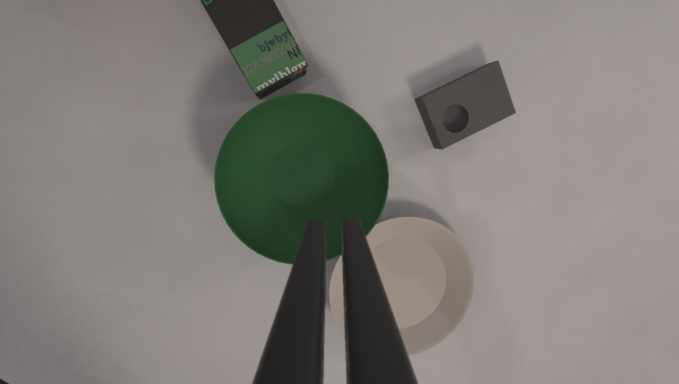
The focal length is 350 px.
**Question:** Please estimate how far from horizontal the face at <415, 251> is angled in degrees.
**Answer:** roughly 0°

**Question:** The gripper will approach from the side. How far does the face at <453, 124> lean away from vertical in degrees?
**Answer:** roughly 90°

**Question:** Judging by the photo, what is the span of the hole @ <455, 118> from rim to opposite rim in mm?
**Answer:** roughly 25 millimetres

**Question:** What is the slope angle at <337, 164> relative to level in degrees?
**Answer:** roughly 33°

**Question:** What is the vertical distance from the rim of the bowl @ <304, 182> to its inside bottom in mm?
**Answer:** roughly 44 millimetres

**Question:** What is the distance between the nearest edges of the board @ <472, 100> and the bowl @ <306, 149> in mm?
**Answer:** roughly 59 millimetres

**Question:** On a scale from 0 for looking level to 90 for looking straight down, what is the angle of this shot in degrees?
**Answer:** roughly 77°

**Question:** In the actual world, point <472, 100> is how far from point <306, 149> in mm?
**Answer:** roughly 151 millimetres

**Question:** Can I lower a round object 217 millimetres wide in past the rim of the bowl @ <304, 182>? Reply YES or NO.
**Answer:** NO

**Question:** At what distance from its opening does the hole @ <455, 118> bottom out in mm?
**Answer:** roughly 10 millimetres

